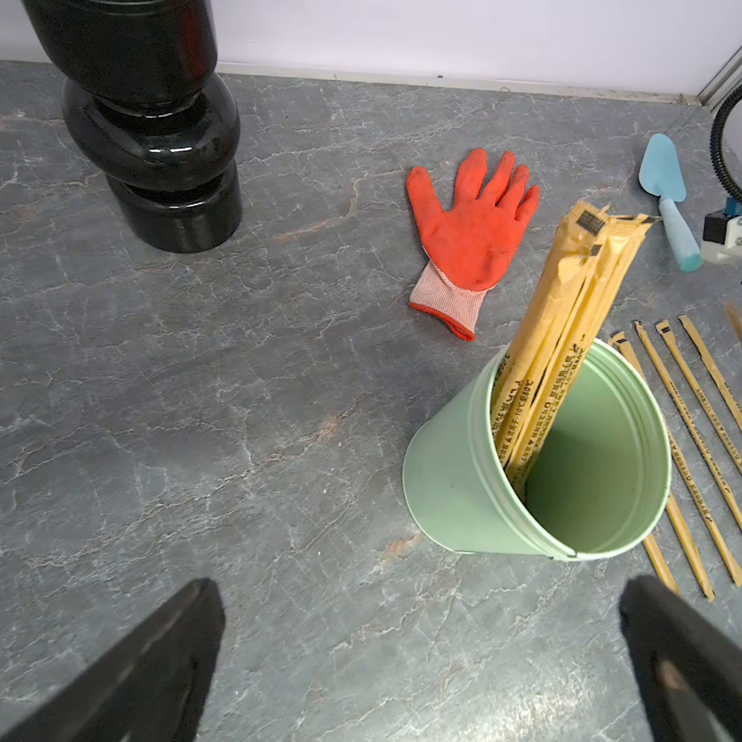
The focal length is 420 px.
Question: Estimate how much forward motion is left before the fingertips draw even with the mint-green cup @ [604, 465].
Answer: 5.3in

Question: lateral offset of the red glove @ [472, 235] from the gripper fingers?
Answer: 2.3in to the right

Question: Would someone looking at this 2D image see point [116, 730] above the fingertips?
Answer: No

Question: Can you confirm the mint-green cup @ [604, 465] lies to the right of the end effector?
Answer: Yes

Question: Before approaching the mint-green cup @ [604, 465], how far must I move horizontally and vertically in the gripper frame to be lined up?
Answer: 4.5in to the right and 2.9in down

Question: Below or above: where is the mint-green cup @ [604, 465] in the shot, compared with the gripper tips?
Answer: Above

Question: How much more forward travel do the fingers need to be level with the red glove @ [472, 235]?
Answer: 14.5in

